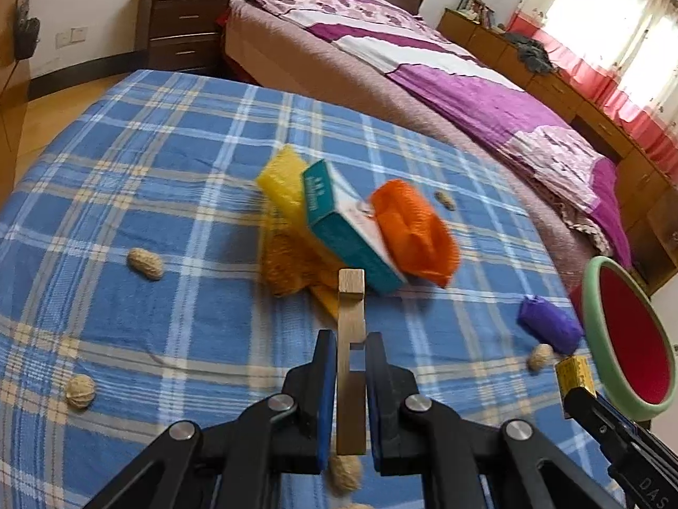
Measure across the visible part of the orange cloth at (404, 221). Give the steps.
Real size ≈ 8.3 cm
Edge pixels: (381, 186), (447, 284)
Size in pixels = √((447 - 381)² + (284 - 186)²) = 118 px
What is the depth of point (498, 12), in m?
2.518
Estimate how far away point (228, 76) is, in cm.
136.7
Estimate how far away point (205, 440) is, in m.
0.067
